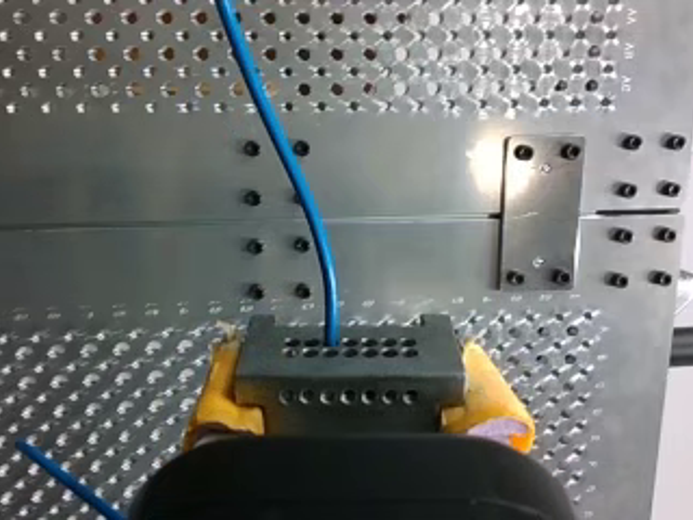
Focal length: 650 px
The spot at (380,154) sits 41.0 cm from the camera.
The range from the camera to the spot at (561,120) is 41.8 cm.
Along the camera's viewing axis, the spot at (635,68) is 41.6 cm out.
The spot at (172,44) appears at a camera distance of 38.6 cm.
